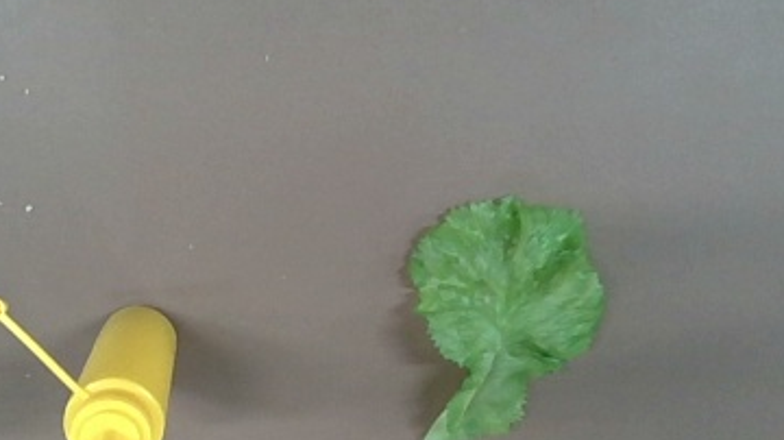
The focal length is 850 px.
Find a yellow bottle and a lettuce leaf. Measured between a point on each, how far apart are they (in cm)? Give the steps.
Yellow bottle: at (118, 410), depth ≈ 38.8 cm
Lettuce leaf: at (510, 292), depth ≈ 51.4 cm
Gap in the image plane ≈ 22.4 cm
Depth gap = 51.4 − 38.8 = 12.6 cm
Total distance = √(gap in the image plane² + depth gap²) = √(22.4² + 12.6²) = 25.7 cm
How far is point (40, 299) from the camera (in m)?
0.527
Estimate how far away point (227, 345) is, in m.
0.536
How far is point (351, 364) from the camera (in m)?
0.540
